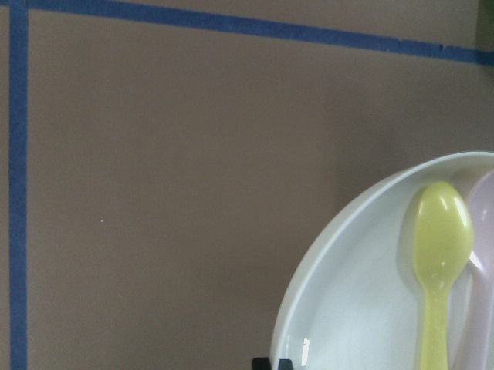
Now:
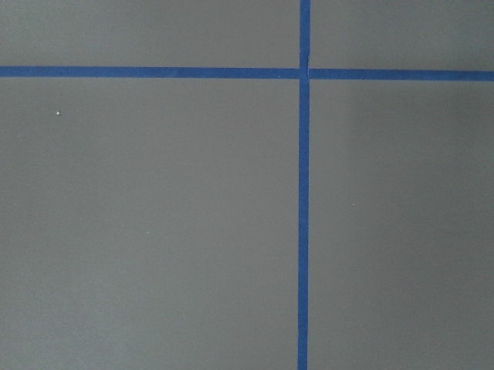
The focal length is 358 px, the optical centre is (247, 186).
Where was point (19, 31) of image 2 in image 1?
out of view
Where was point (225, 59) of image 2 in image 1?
out of view
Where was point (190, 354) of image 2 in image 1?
out of view
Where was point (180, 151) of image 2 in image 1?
out of view
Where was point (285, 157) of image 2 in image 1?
out of view
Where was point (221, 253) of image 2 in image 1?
out of view
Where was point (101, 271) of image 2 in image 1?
out of view
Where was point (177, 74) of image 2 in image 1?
out of view
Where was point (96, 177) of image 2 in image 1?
out of view
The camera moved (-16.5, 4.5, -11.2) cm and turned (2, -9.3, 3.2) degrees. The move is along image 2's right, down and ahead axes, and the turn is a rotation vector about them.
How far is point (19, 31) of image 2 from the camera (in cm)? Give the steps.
Match in image 1: out of view, so can't triangulate
Estimated depth ≈ 33.5 cm
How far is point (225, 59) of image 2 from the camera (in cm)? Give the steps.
Match in image 1: out of view, so can't triangulate
Estimated depth ≈ 34.1 cm
